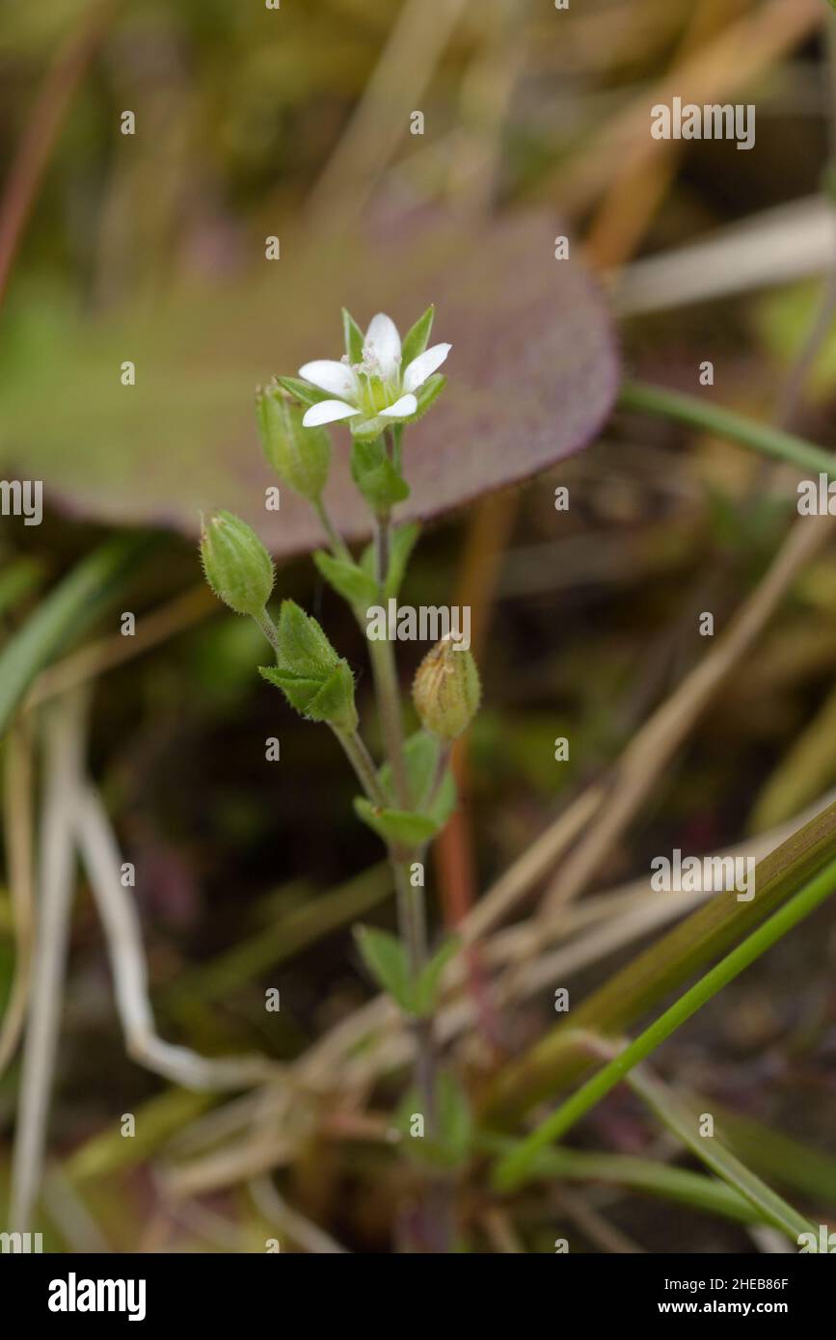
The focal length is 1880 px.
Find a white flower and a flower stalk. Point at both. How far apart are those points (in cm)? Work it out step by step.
White flower: pixel (371, 378), depth ~ 6.4 cm
Flower stalk: pixel (329, 683), depth ~ 6.1 cm
Offset in the image plane ~ 1.0 cm
Depth offset = 6.4 - 6.1 = 0.3 cm
Total distance = sqrt(offset in the image plane**2 + depth offset**2) = sqrt(1.0**2 + 0.3**2) = 1.0 cm
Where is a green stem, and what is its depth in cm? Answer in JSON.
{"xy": [391, 714], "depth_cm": 6.6}
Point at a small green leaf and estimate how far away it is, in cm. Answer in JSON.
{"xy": [312, 672], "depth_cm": 6.2}
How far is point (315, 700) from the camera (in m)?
0.062
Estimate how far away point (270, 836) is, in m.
0.097
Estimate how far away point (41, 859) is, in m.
0.090
